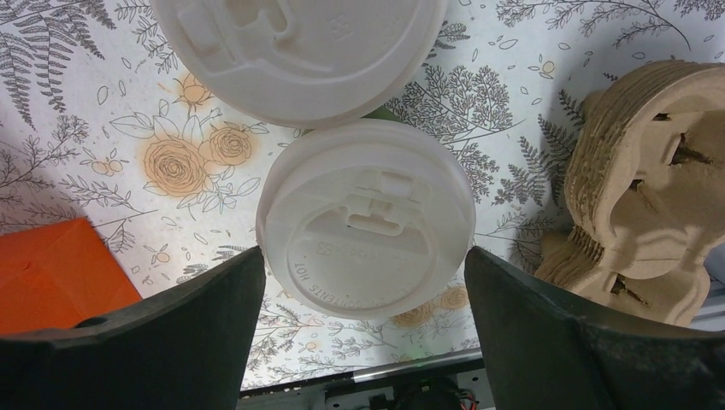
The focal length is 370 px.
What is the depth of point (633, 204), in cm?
23.0
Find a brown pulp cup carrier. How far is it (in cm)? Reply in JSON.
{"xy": [656, 248], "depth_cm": 21.9}
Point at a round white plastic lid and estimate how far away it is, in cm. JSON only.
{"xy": [305, 61], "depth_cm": 11.3}
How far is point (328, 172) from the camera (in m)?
0.125
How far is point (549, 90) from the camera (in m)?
0.241
